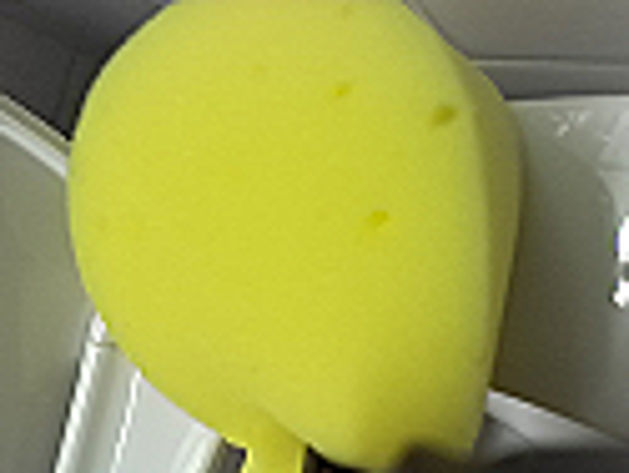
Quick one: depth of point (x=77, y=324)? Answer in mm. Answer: Its depth is about 230 millimetres.
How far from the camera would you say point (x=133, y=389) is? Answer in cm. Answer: Somewhere near 22.3 centimetres.
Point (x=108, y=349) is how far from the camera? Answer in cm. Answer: Approximately 22.4 centimetres.
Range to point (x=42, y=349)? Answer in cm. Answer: Maybe 22.2 centimetres.
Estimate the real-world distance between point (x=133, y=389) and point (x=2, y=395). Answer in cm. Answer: Approximately 6.7 centimetres.
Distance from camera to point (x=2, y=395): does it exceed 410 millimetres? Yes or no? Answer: No.
